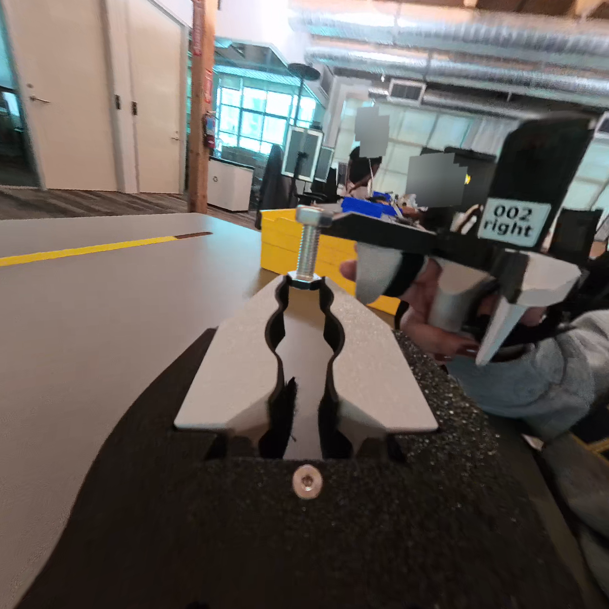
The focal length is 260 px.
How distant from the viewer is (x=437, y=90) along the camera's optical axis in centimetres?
499.9

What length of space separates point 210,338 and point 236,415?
0.034 meters

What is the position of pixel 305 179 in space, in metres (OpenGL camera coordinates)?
(0.010, 0.902, -1.842)

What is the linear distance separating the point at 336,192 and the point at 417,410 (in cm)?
394.1

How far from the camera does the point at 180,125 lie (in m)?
4.337

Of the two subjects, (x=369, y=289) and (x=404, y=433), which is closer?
(x=404, y=433)

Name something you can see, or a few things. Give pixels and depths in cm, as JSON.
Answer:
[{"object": "silver nut", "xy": [302, 283], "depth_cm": 13.1}, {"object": "silver bolt", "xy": [308, 250], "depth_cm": 12.8}, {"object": "grey table", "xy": [99, 329], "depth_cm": 24.2}]

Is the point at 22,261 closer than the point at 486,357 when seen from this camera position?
No

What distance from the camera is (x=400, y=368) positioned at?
0.260ft

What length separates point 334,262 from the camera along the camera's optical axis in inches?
16.81

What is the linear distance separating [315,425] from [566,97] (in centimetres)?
604.7

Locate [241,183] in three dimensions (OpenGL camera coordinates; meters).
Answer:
(-1.072, 2.054, -4.348)

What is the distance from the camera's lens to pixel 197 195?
3411 millimetres

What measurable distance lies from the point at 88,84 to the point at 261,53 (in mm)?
2781

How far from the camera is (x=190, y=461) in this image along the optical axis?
56 mm

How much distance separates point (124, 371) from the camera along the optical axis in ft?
0.678

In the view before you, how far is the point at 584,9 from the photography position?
2.905m

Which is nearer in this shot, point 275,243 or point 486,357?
point 486,357
